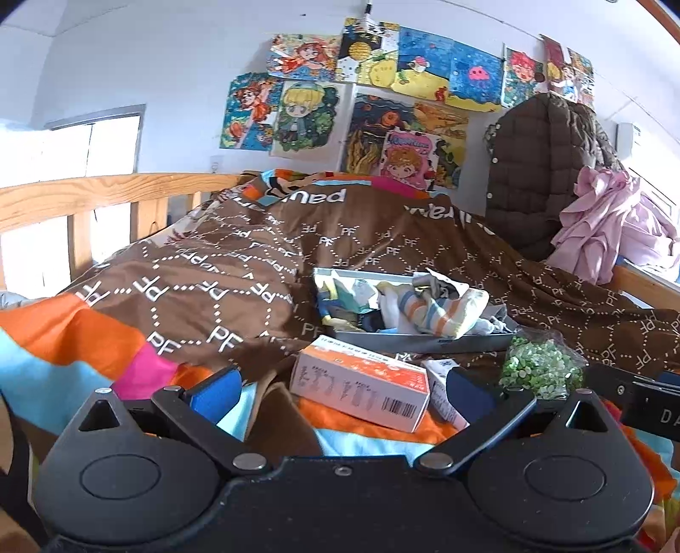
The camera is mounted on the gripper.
(1) From where the camera is, is the spot at (266, 307) the more distant one compared to the spot at (80, 397)? True or false?
Solution: True.
(2) What's the as-the-crow-flies distance from the spot at (80, 397) to the spot at (266, 307), in cm?
Solution: 27 centimeters.
(3) Could you estimate how far the spot at (157, 89) is from the camera, in cm?
Solution: 114 centimeters.
(4) How far do you reckon the spot at (157, 89) is from the spot at (256, 101), in cm?
Solution: 57 centimeters.
(5) please estimate depth for the spot at (489, 67)
Give it in cm.
Solution: 110 centimeters.
(6) please estimate depth for the spot at (256, 101)
Give it in cm.
Solution: 119 centimeters.
(7) How far is the spot at (280, 101) from where the picture was taken, in cm?
Solution: 119 centimeters.
